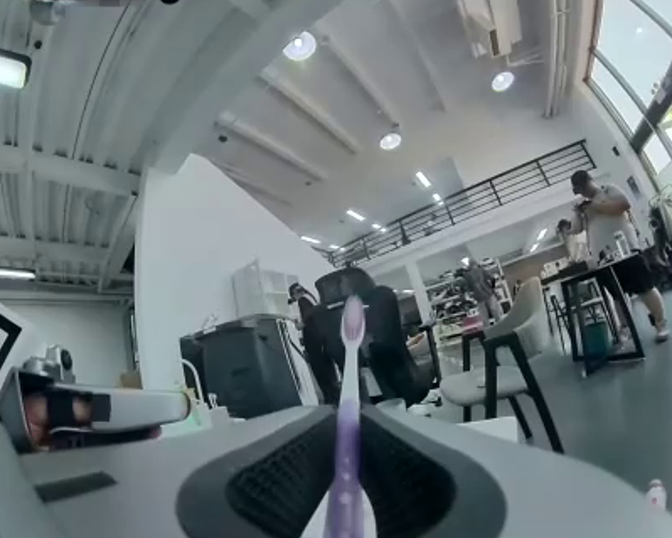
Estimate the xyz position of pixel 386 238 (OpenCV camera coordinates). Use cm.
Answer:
(137.2, -83.9, 682.9)

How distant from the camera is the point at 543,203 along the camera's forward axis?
4.31m

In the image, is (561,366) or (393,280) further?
(393,280)

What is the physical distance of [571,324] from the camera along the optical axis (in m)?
1.73

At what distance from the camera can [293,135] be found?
18.917 ft

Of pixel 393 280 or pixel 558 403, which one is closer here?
pixel 558 403

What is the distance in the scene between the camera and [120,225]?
7.480 ft

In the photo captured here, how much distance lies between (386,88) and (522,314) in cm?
575.4

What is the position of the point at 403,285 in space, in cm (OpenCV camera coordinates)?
(174.0, 42.9, 640.5)

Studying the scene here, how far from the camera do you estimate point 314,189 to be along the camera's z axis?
7.48 metres

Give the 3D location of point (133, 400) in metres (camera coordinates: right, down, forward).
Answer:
(-0.145, 0.090, 0.142)

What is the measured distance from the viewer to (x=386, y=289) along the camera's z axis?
3.622 feet

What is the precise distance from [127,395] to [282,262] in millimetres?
3856

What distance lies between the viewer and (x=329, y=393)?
7.845ft

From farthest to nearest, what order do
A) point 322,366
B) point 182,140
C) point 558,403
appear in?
point 322,366 > point 182,140 > point 558,403

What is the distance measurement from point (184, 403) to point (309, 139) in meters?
6.69

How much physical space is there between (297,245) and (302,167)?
3.04 meters

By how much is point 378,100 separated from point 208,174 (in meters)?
4.00

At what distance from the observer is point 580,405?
3.202 feet

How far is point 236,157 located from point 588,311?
7123mm

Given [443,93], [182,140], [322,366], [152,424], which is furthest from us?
[443,93]

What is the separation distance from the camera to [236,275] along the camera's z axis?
311.6cm

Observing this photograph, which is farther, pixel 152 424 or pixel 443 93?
pixel 443 93
